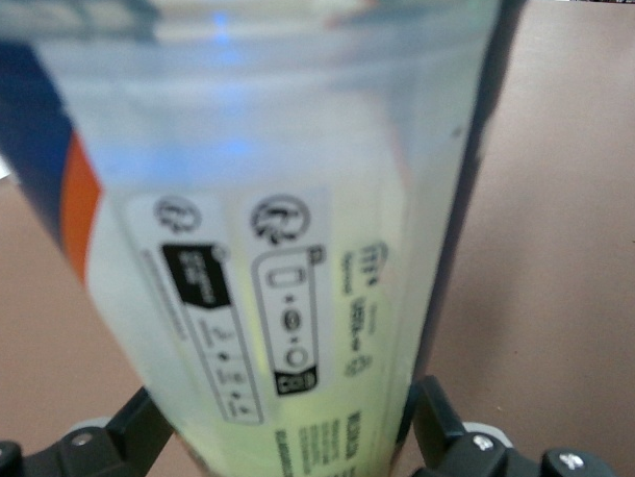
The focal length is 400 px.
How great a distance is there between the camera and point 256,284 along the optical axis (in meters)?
0.068

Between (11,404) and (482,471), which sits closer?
(482,471)

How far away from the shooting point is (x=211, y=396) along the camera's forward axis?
8.5 cm

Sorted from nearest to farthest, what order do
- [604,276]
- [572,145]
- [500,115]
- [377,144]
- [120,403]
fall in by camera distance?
1. [377,144]
2. [120,403]
3. [604,276]
4. [572,145]
5. [500,115]

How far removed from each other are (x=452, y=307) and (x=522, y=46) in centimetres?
62.3

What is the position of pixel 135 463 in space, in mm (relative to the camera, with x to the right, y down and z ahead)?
(-54, 66, 117)

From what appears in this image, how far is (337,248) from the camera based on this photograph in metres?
0.068

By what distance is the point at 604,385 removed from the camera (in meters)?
0.216

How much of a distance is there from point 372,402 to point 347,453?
0.69 inches

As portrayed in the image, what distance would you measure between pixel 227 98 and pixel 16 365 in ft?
0.880

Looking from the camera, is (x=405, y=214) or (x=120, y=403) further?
(x=120, y=403)

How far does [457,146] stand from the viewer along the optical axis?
2.96 inches

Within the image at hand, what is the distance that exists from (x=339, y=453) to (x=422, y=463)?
11.6 centimetres

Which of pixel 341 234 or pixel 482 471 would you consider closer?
pixel 341 234

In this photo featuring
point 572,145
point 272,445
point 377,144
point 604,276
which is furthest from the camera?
point 572,145

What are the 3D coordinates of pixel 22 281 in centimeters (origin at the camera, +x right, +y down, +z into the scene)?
(-21.6, 3.2, 29.4)

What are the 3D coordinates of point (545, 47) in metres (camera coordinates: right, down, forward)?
(0.385, -0.322, 0.677)

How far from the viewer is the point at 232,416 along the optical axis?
0.088 metres

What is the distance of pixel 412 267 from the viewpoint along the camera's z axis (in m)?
0.082

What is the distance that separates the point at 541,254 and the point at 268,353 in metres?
0.281

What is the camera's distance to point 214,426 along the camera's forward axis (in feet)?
0.299

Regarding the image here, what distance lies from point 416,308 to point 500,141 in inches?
15.47

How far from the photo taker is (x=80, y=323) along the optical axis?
10.35 inches
